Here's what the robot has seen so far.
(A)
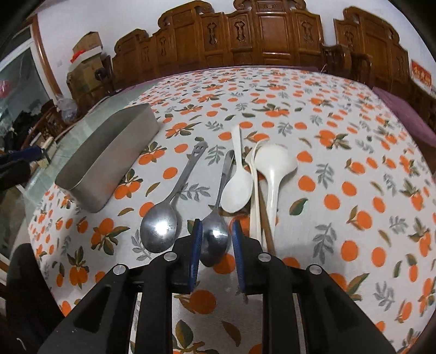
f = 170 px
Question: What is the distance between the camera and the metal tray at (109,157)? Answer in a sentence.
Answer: It's roughly 0.195 m from the lens.

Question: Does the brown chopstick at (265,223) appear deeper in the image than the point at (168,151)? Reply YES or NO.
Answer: NO.

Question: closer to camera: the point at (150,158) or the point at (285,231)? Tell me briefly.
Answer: Looks like the point at (285,231).

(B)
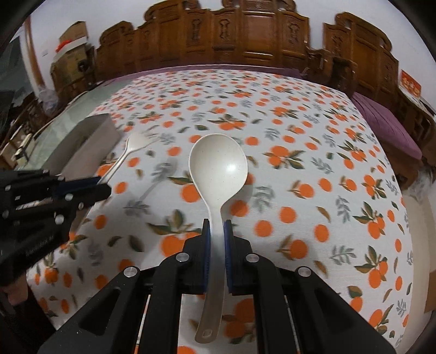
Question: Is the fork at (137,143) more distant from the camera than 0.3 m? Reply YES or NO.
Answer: NO.

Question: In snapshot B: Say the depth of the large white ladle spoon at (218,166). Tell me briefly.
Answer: Depth: 0.157 m.

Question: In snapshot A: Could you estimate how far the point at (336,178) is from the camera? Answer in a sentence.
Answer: The depth is 0.155 m.

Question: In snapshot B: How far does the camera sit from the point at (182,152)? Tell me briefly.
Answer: About 0.240 m.

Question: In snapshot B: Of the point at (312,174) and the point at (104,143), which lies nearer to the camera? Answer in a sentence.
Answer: The point at (312,174) is the nearer one.

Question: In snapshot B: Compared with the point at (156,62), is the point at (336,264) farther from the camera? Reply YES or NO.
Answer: NO.

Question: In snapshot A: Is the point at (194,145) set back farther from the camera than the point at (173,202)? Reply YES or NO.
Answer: YES.

